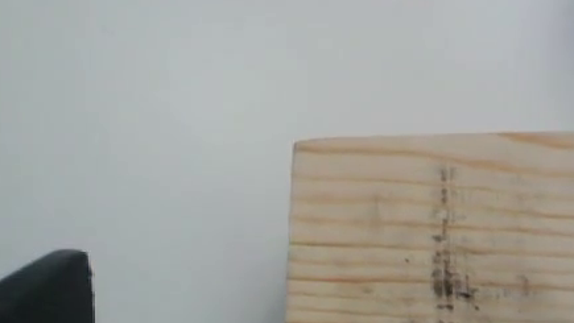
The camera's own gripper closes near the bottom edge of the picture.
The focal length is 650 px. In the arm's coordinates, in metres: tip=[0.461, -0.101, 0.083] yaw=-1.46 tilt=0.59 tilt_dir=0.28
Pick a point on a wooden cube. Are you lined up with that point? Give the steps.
Wooden cube: pixel (455, 243)
Where the gripper would land: (369, 313)
Error right in the picture ≈ 0.020 m
Error up in the picture ≈ 0.016 m
Picture right, in the arm's axes = (cos(yaw), sin(yaw)) = (cos(-1.46), sin(-1.46)) = (0.111, -0.994)
Picture up, in the arm's axes = (-sin(yaw), cos(yaw)) = (0.994, 0.111)
Move = error right × picture right + error up × picture up = 0.020 × (0.111, -0.994) + 0.016 × (0.994, 0.111) = (0.018, -0.018) m
New position = tip + move = (0.461, -0.101) + (0.018, -0.018) = (0.479, -0.119) m
Length of the move = √(0.018² + (-0.018)²) = 0.025 m
Lined up (within 0.02 m)? 0.025 ≥ 0.02, so no
